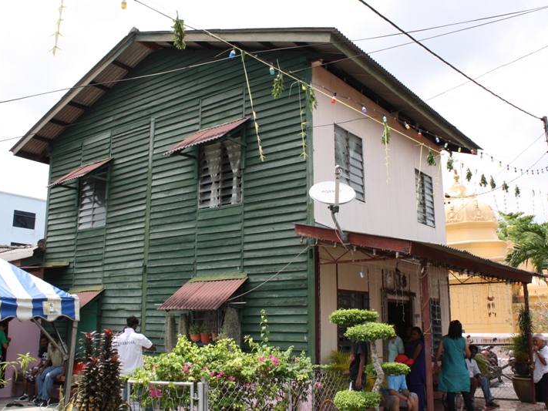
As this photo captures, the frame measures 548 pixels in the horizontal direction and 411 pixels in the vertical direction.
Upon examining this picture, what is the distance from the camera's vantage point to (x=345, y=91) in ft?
36.0

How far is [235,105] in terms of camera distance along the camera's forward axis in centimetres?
1091

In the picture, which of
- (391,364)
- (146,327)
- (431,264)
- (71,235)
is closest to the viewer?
(391,364)

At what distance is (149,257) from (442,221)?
788 cm

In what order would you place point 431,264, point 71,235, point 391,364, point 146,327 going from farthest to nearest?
1. point 71,235
2. point 146,327
3. point 431,264
4. point 391,364

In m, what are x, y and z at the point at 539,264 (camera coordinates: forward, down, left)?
(13.82, 1.49, -6.75)

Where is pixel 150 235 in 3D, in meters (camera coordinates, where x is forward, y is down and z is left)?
(11.76, 0.66, 2.71)

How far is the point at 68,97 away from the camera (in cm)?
1340

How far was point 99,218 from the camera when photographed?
1311cm

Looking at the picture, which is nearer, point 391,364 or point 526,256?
point 391,364

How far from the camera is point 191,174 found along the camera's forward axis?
1131 cm

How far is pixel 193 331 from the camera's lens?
10.2 metres

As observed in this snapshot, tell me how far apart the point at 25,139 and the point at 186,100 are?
212 inches

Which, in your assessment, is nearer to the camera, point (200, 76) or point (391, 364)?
point (391, 364)

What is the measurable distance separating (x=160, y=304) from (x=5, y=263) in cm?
381

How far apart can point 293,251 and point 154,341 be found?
3858 mm

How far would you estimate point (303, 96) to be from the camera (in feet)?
32.2

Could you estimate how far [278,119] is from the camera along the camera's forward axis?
10.1m

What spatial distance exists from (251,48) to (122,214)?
490 cm

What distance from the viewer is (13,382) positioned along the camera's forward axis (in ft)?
40.3

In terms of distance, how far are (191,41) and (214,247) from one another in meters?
4.36

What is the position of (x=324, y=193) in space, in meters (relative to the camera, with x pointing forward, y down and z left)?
(8.35, -0.18, -0.78)
